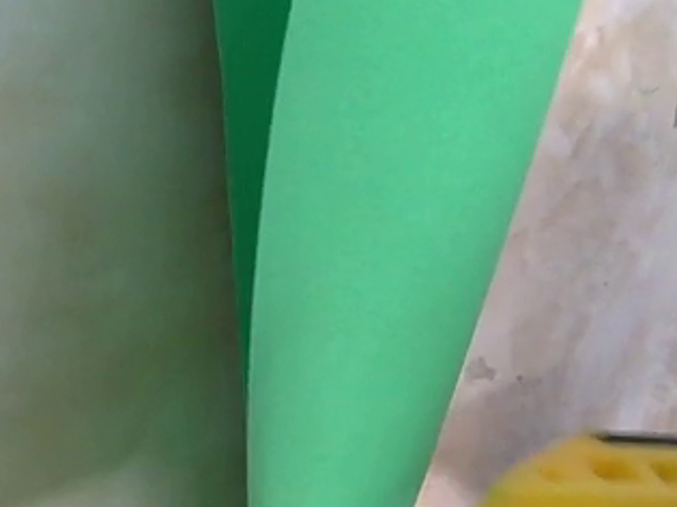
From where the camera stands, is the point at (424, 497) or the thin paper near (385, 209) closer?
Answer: It's the thin paper near (385, 209).
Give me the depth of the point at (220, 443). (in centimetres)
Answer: It's about 12.6 cm away.
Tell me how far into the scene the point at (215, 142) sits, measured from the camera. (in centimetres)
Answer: Roughly 10.9 cm from the viewpoint.
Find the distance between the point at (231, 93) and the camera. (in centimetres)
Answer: It's roughly 9.9 cm from the lens.
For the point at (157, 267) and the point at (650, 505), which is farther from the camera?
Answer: The point at (650, 505) is further.
